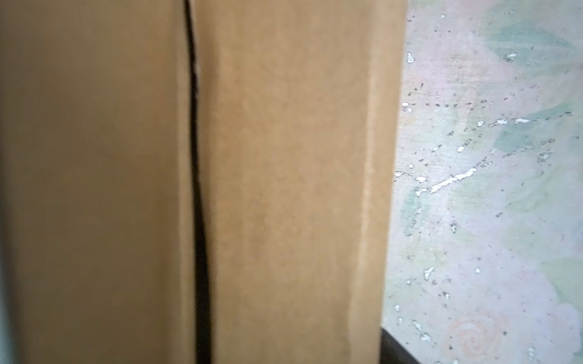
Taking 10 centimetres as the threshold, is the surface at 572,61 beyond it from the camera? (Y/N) Y
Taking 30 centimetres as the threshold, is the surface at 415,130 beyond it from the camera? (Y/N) N
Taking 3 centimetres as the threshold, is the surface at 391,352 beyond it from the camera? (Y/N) Y
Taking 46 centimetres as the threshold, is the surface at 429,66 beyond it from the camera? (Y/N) N
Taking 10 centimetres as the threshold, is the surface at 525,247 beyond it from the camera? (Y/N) Y
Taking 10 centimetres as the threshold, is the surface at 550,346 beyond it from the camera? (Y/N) Y
